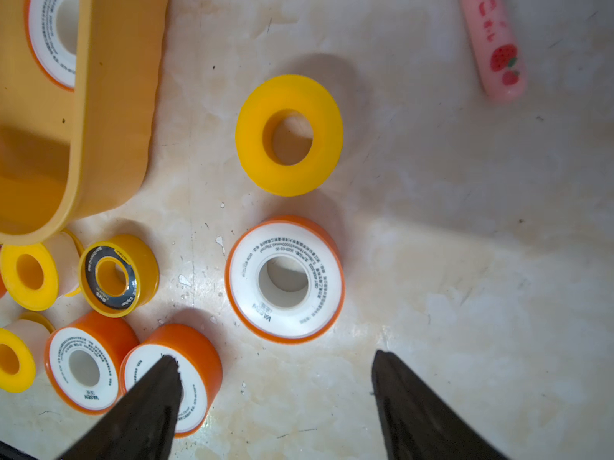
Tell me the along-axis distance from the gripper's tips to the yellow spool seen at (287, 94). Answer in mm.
Close to 85 millimetres.
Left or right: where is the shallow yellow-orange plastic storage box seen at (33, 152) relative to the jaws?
Pretty sure it's left.
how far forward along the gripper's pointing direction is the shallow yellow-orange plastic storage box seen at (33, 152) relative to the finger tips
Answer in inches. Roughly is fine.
Approximately 6 inches.
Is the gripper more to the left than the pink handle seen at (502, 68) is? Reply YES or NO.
YES
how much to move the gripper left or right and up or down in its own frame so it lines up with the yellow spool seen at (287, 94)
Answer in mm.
It's 4 millimetres right and 83 millimetres up in the gripper's frame.
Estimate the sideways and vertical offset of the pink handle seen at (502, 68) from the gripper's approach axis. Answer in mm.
The sideways and vertical offset from the gripper's axis to the pink handle seen at (502, 68) is 106 millimetres right and 95 millimetres up.
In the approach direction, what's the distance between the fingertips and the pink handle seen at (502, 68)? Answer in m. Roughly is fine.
Close to 0.08 metres.
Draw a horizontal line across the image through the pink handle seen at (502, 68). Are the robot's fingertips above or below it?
In the image, the robot's fingertips are below the pink handle seen at (502, 68).
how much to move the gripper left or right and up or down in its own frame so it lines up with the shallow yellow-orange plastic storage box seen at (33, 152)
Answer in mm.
You'd move 197 millimetres left and 43 millimetres up.
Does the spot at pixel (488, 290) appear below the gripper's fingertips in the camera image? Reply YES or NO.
NO.
